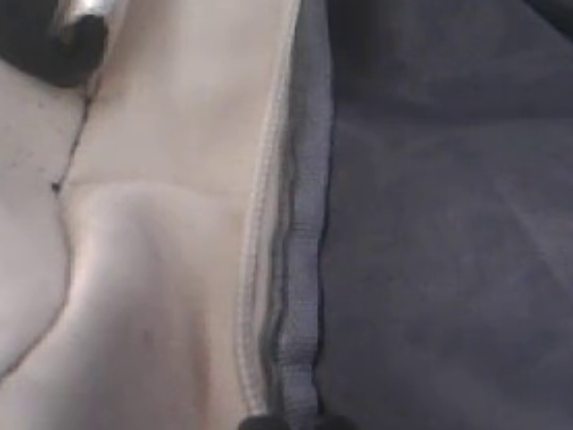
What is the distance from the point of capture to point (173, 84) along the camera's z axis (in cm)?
17.4

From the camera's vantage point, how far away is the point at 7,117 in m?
0.158

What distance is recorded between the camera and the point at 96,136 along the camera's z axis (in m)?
0.167

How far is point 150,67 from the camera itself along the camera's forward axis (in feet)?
0.576

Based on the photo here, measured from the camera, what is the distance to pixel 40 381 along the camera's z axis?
4.89 inches
